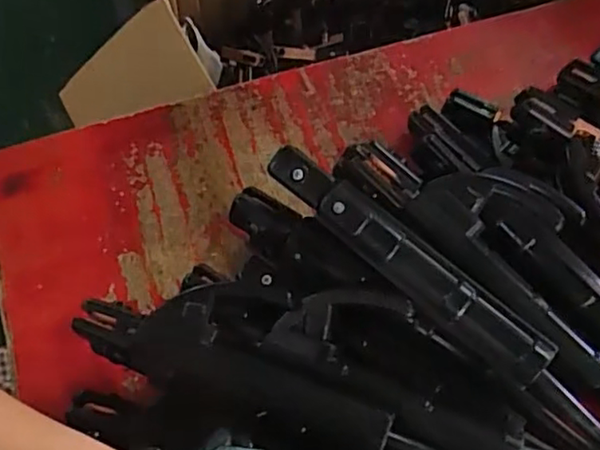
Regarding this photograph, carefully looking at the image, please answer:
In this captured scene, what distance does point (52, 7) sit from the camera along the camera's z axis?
1.926 meters

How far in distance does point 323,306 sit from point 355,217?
5.8 centimetres

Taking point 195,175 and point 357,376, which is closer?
point 357,376

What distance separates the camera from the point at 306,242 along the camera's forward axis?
38.9 centimetres

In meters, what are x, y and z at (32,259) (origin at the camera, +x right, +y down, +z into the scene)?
(-0.210, 0.027, 0.492)

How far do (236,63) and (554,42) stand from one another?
1.284 feet

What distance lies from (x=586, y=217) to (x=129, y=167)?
361 millimetres

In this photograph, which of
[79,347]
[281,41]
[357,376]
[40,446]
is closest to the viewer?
[40,446]

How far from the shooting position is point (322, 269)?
389 millimetres

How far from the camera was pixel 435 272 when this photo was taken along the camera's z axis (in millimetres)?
358

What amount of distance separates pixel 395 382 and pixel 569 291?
0.414 feet

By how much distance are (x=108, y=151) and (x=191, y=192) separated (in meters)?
0.084

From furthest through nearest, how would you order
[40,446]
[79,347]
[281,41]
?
1. [281,41]
2. [79,347]
3. [40,446]

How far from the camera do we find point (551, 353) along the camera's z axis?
13.32 inches

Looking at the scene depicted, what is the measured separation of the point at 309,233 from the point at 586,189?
0.686ft

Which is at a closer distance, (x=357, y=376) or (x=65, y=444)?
(x=65, y=444)

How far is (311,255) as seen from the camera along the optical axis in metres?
0.389

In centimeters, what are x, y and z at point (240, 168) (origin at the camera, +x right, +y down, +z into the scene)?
(-5.0, -4.8, 53.0)

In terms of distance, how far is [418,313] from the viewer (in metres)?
0.368

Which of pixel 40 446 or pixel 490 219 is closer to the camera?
pixel 40 446

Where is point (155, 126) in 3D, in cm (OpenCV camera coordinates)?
(-12.7, -8.6, 54.9)

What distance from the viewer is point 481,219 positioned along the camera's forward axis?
384 mm

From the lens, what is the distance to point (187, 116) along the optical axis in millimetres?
557
